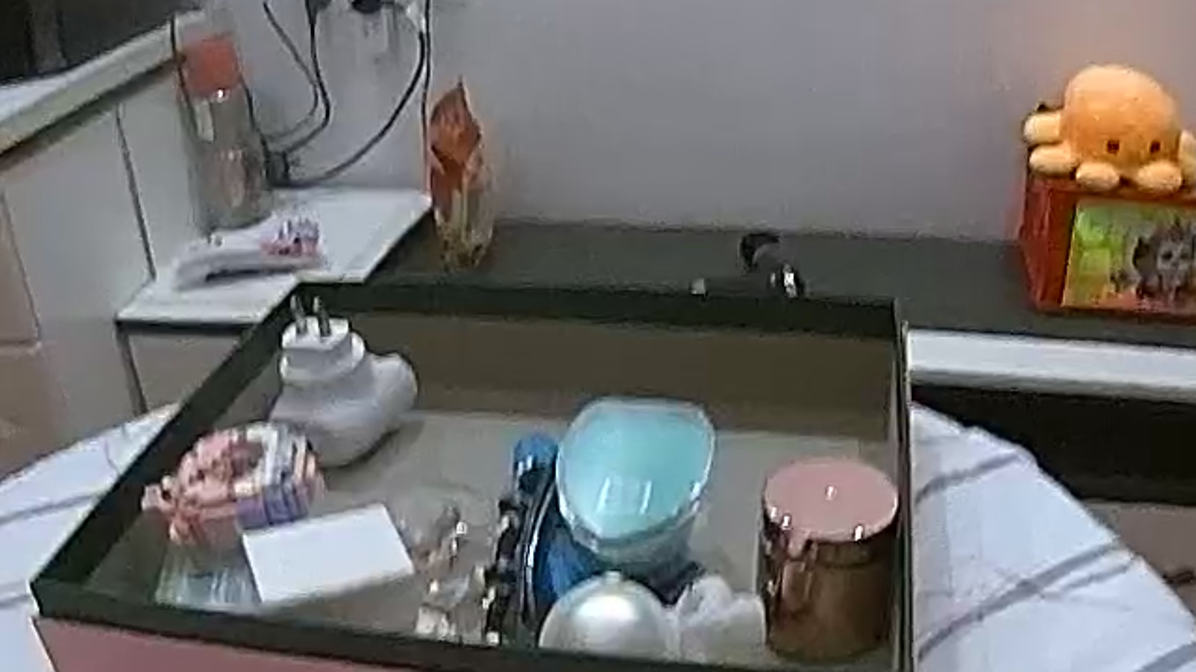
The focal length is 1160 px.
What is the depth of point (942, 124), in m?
1.401
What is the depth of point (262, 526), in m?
0.378
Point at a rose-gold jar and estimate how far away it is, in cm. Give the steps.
Pixel: (833, 515)
Edges: (760, 558), (897, 563)
Size in the image = √((897 − 760)² + (563 − 558)²) = 137 px
Physical size ≈ 4.3 cm
Depth = focal length × physical size ÷ size in the image = 1160 × 4.3 ÷ 137 = 36.4 cm
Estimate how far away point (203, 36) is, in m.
1.417
